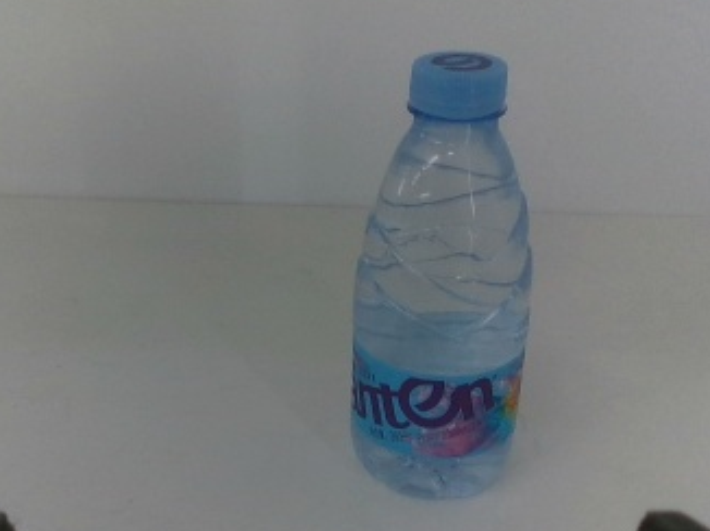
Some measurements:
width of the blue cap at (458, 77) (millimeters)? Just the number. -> 29
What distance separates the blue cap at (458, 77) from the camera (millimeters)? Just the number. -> 312
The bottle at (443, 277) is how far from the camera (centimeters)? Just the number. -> 33.9
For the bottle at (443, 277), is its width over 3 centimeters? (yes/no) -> yes
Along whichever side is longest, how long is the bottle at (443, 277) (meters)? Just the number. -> 0.165
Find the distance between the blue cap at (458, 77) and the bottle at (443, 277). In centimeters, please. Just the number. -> 6.8
